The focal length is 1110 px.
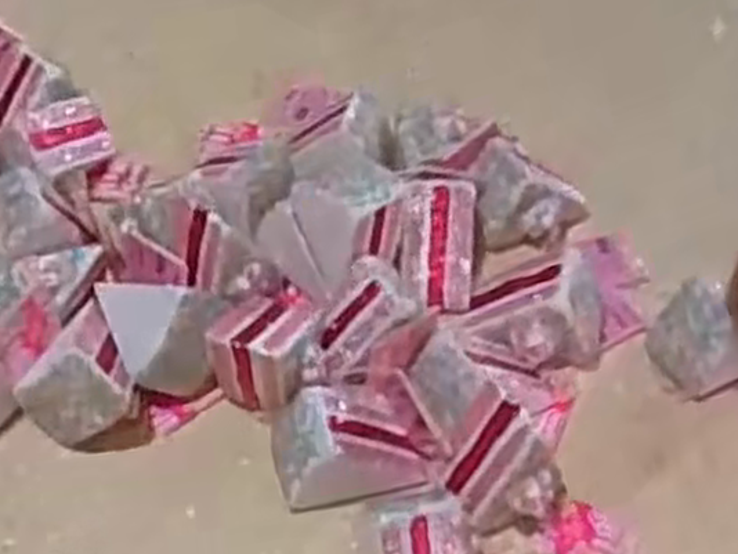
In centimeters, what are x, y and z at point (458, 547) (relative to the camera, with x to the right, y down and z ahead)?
(4.9, 14.8, 60.1)

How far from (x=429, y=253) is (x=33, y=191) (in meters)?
0.266

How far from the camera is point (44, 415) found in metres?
0.665

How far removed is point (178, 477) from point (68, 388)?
89mm

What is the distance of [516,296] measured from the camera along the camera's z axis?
2.372ft

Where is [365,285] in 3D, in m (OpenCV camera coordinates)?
(-0.002, 0.005, 0.704)

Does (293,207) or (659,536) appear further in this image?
(293,207)

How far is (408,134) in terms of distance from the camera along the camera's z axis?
79.8 cm

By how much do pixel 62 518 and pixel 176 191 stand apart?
0.755ft

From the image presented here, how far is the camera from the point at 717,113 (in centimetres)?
112.0

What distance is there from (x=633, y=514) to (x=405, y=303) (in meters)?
0.189

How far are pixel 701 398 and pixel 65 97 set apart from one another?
50.1cm

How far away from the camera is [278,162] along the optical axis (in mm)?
777

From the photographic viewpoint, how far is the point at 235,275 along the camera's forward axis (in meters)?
0.713

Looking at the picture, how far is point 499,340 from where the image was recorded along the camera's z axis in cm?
72.3

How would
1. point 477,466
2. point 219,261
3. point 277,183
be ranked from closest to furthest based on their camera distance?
point 477,466
point 219,261
point 277,183

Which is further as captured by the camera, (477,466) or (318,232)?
(318,232)

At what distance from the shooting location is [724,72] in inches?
43.49

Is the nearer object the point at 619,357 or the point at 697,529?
the point at 697,529

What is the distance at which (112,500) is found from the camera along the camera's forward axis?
66.6 cm

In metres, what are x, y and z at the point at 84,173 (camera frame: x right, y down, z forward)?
(-0.211, -0.077, 0.820)

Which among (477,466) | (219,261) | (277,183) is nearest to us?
(477,466)

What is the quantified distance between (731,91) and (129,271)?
2.124 ft
